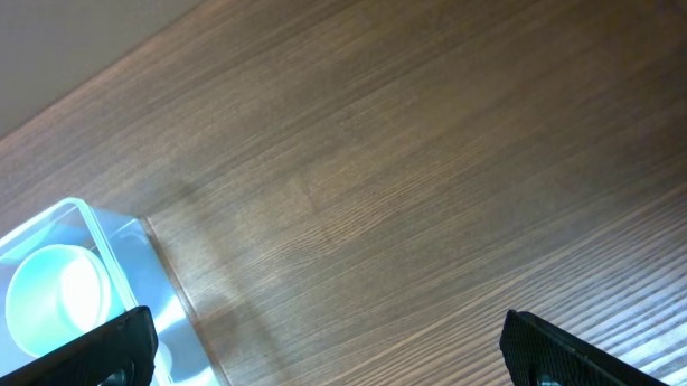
Q1. From where this photo was taken, how far away is the surface at (2, 340)? Use millimetres.
A1. 388 mm.

Q2. From where this photo was taken, how far away is the surface at (97, 241)? Use millimetres.
A2. 350 mm.

Q3. From where this photo was taken, how far away is the surface at (73, 101)? Use millimetres.
A3. 501 mm.

Q4. From where this photo was taken, how far away is the surface at (561, 128)? Use millimetres.
A4. 397 mm.

Q5. From where this photo was taken, how far away is the surface at (361, 56)? Use millimetres.
A5. 447 mm.

Q6. From where this photo was taken, how far away is the surface at (241, 269)? Use millimetres.
A6. 424 mm.

Q7. How far from the camera would you say the surface at (150, 178) is? Use millimetres.
A7. 462 mm.

Q8. Estimate how far the surface at (97, 241) lies from the surface at (241, 269) in the physical scene. Use millimetres.
A8. 148 mm.

